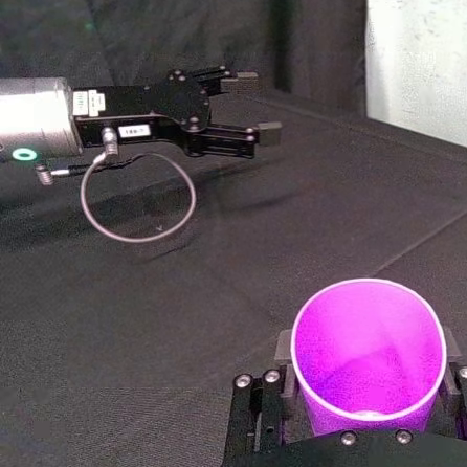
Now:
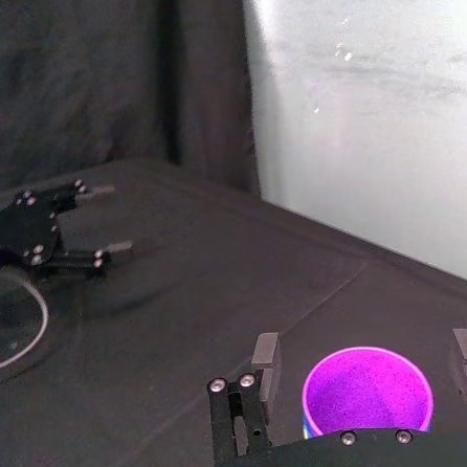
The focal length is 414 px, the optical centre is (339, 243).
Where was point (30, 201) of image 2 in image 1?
[181, 78]
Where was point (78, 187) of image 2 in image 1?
[223, 71]
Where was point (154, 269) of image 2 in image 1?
[282, 175]
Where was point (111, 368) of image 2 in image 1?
[255, 254]
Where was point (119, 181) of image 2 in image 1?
[233, 103]
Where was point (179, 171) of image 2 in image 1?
[289, 97]
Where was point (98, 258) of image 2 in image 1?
[250, 134]
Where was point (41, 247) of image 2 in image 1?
[196, 118]
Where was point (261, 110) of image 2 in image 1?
[368, 42]
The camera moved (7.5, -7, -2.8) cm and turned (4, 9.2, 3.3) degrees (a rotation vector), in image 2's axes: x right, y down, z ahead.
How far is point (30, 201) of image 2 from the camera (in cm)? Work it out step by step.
Same point in image 1: (181, 78)
Lens distortion: small
Without the rotation = (181, 78) rotated by (-4, -9.2, -3.3) degrees = (95, 111)
Disparity in y = 111 - 201 = -90 px
Pixels from centre = 111 - 243 = -132 px
Depth = (focal length · move down - pixels from centre · move ahead) / disparity = (414 · (-7) - (-132) · (-2.8)) / (-90) = (-2898 - 369.6) / (-90) = -3267.6 / (-90) = 36.3 cm
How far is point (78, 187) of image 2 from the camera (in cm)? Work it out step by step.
Same point in image 1: (223, 71)
Lens distortion: small
Without the rotation = (223, 71) rotated by (-4, -9.2, -3.3) degrees = (142, 104)
Disparity in y = 104 - 187 = -83 px
Pixels from centre = 104 - 243 = -139 px
Depth = (focal length · move down - pixels from centre · move ahead) / disparity = (414 · (-7) - (-139) · (-2.8)) / (-83) = (-2898 - 389.2) / (-83) = -3287.2 / (-83) = 39.6 cm
